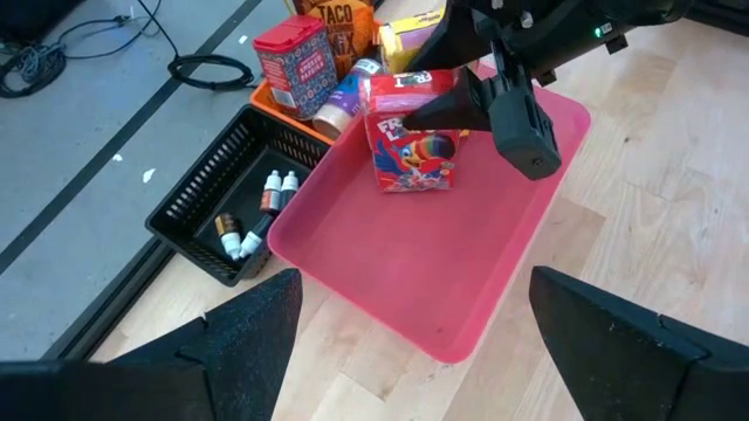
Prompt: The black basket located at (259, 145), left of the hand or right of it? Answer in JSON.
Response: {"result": "left"}

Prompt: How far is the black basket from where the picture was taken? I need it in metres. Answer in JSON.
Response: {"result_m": 0.412}

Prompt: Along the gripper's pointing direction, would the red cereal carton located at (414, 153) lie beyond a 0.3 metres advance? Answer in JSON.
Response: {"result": false}

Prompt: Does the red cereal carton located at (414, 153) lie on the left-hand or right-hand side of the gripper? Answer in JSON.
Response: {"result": "right"}

